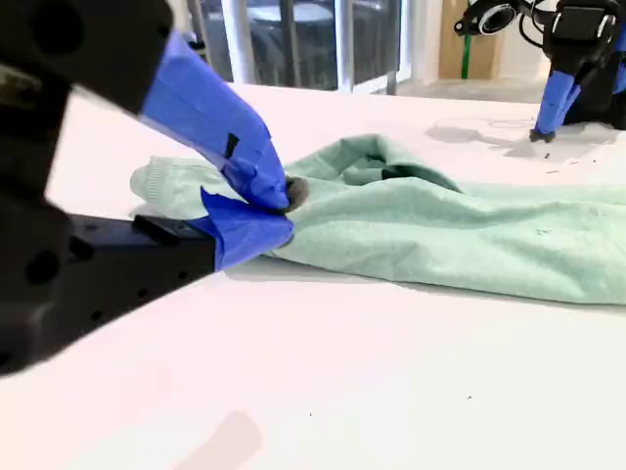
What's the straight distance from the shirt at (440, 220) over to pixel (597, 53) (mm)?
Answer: roughly 123 mm
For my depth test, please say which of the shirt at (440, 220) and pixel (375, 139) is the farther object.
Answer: pixel (375, 139)
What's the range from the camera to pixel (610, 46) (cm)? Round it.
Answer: roughly 19 cm
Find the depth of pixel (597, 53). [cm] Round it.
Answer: roughly 19 cm
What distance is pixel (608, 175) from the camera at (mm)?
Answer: roughly 183 mm
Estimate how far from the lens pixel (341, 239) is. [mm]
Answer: roughly 139 mm
